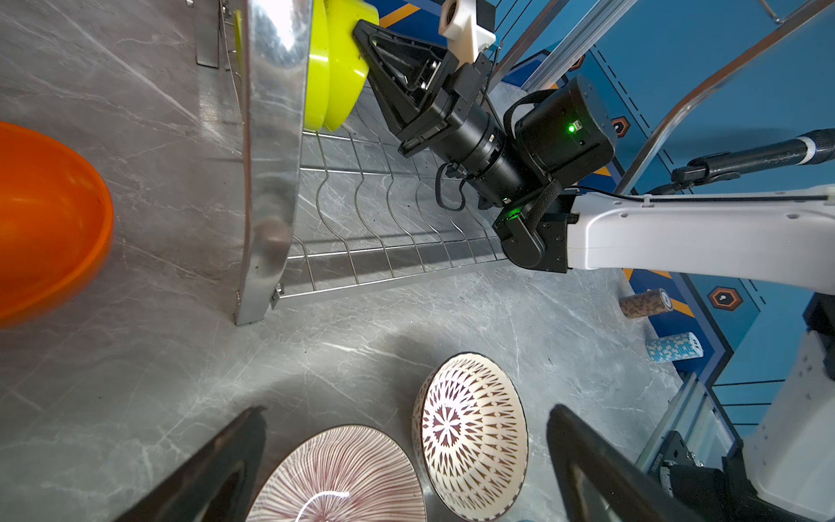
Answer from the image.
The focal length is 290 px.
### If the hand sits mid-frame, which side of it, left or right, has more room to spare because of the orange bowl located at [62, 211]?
Right.

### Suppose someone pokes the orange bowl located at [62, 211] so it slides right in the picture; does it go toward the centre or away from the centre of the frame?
Toward the centre.

